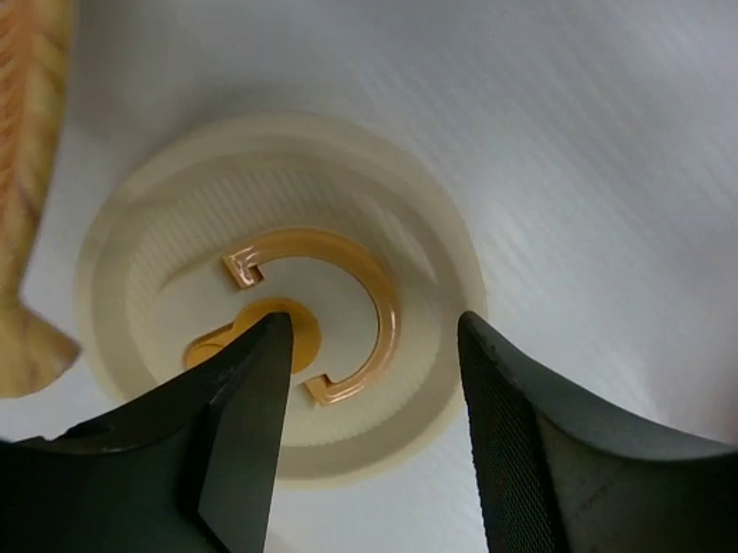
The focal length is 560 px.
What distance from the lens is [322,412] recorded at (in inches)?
7.07

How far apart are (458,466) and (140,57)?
16.4 cm

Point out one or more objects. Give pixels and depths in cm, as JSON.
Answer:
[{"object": "cream dish", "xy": [434, 252], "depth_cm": 15.6}]

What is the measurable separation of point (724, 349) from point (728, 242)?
0.037 m

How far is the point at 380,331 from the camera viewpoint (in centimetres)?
16.7

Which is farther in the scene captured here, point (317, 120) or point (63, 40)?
point (317, 120)

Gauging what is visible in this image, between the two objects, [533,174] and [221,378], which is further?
[533,174]

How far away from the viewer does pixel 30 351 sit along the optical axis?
0.116m

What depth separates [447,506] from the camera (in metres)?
0.207

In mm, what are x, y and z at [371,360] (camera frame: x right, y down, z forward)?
(1, 25, 171)

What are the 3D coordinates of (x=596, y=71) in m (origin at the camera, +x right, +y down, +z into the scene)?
(0.058, -0.053, 0.140)

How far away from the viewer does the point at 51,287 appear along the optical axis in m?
0.171

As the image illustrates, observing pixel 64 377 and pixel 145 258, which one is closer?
pixel 145 258

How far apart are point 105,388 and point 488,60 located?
153 millimetres

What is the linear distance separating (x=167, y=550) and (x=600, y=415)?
61 millimetres

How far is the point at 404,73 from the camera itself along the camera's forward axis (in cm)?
14.1

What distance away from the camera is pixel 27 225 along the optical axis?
0.370 feet

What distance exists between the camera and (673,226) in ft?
0.518
